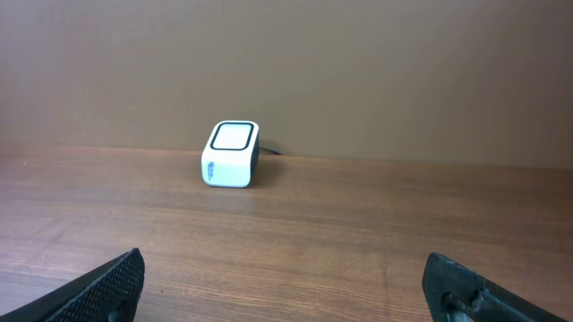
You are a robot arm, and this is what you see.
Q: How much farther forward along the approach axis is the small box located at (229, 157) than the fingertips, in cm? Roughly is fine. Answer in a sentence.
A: Measured along the approach axis, the fingertips are short of the small box located at (229, 157) by 39 centimetres.
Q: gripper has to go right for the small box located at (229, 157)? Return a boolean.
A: False
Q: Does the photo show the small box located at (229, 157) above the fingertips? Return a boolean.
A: True.
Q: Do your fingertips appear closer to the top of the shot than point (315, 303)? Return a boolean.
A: True.
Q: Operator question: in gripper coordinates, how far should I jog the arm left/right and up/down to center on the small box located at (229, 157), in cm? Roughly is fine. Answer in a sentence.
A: The alignment correction needed for the small box located at (229, 157) in the gripper's own frame is 10 centimetres to the left and 14 centimetres down.
